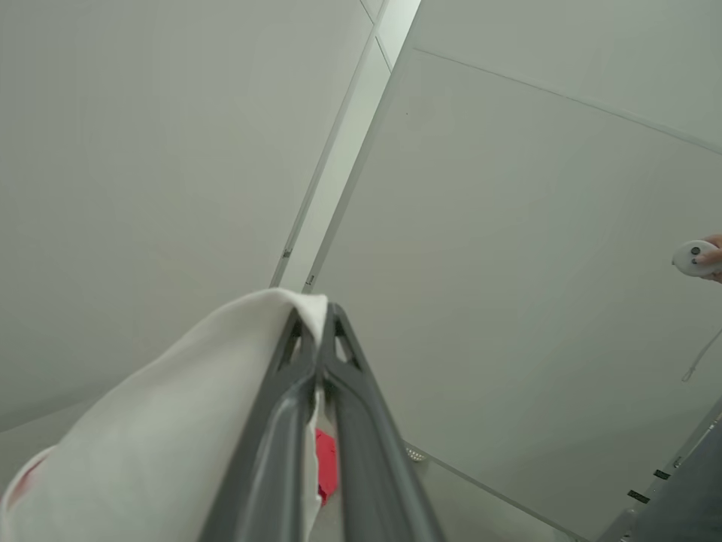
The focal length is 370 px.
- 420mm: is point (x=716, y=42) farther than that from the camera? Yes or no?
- Yes
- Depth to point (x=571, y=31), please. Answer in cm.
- 86.4cm
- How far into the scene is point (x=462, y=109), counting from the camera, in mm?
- 904mm
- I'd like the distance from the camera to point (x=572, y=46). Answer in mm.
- 865mm
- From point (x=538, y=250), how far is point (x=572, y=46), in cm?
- 46.2cm
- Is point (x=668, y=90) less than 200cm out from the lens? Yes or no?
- Yes
